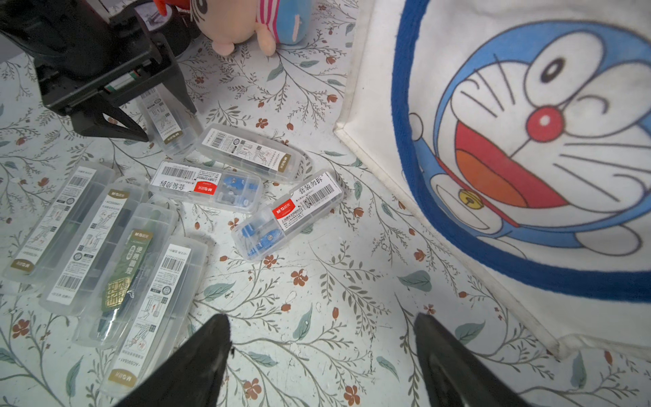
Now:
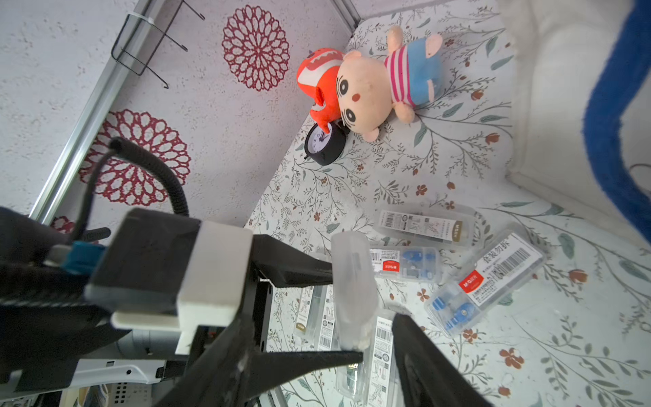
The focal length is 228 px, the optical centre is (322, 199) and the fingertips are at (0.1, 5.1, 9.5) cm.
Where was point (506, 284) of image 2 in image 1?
[311, 212]
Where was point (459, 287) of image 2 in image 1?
[272, 213]
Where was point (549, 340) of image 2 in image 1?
[329, 260]
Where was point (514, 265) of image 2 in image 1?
[321, 197]
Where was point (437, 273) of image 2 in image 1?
[255, 201]
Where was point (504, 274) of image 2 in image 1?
[311, 203]
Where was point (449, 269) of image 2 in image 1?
[268, 201]
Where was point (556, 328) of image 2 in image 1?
[336, 250]
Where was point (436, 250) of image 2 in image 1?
[260, 181]
